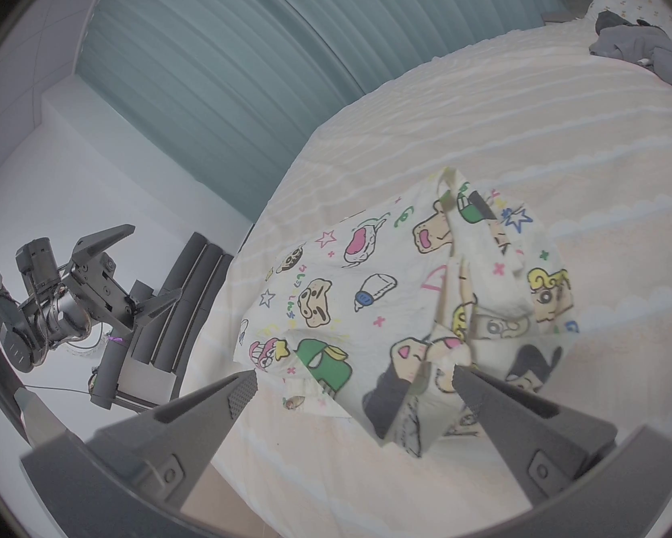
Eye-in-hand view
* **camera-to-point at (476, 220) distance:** 0.118 m.
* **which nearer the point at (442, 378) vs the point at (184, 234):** The point at (442, 378).
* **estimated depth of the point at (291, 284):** 0.228 m.
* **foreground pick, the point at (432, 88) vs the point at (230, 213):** The point at (432, 88).
